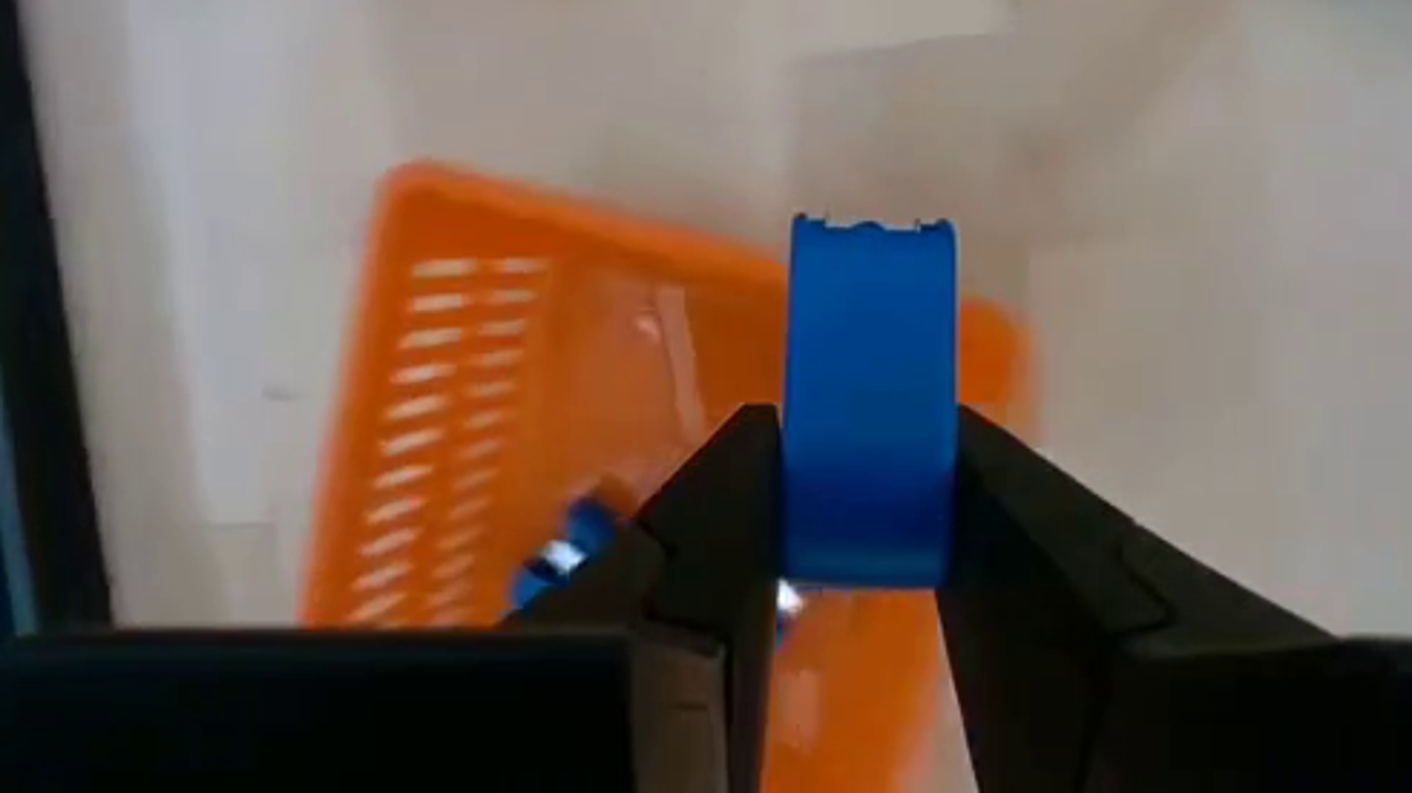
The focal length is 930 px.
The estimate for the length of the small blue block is 3.5 centimeters.
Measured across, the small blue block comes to 1.6 centimeters.
